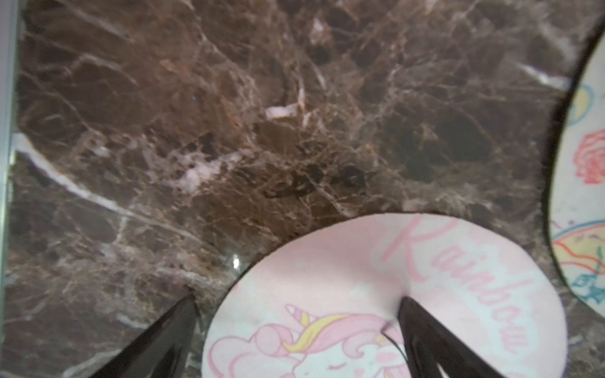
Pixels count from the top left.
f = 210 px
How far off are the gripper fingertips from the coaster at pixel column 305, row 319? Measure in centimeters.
0.6
